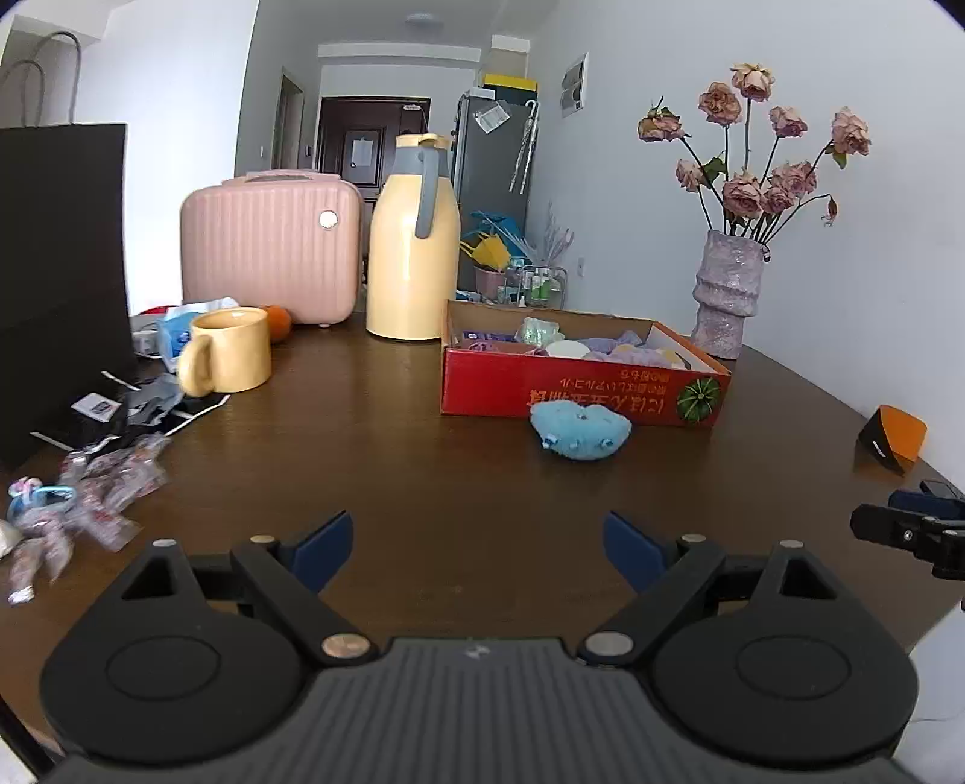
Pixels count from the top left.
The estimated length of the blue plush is 0.091 m.
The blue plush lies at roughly 0.389 m from the camera.
